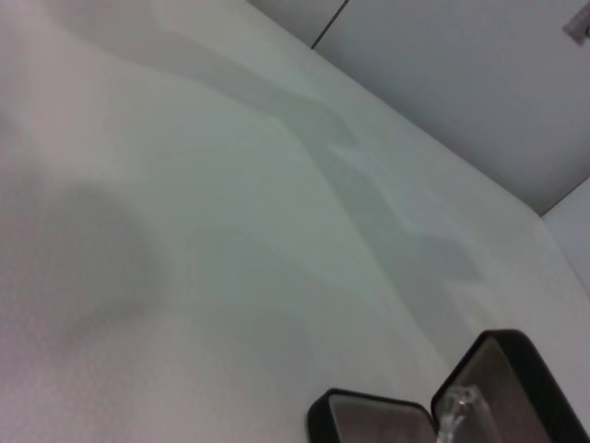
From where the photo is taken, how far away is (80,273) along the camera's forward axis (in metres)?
0.221

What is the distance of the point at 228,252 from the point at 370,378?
0.099 meters

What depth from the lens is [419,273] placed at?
0.405 meters

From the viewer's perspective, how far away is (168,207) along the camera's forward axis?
10.99 inches

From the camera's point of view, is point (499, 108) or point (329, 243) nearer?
point (329, 243)

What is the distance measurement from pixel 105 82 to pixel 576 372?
1.393 ft

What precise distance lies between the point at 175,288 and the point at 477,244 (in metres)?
0.340

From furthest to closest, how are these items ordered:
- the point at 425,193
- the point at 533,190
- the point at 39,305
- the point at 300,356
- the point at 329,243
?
the point at 533,190 > the point at 425,193 > the point at 329,243 > the point at 300,356 > the point at 39,305

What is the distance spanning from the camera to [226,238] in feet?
0.958

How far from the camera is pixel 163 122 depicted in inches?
12.79

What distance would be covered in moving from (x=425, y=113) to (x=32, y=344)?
53.4 cm

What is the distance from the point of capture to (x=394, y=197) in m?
0.463

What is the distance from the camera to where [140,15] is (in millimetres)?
395

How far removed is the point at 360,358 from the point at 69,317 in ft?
0.505

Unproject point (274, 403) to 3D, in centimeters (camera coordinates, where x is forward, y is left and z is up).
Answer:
(24.1, 1.2, -7.7)

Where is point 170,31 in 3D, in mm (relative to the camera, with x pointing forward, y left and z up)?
(407, 95, 138)

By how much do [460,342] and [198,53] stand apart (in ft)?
0.906

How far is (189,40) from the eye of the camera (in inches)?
16.46

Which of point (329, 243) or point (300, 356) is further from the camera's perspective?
point (329, 243)

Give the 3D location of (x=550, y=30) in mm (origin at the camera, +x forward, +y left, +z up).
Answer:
(586, -259, 200)

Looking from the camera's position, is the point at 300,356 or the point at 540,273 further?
the point at 540,273

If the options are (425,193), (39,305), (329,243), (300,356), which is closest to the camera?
(39,305)

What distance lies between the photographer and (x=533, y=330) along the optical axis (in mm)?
467
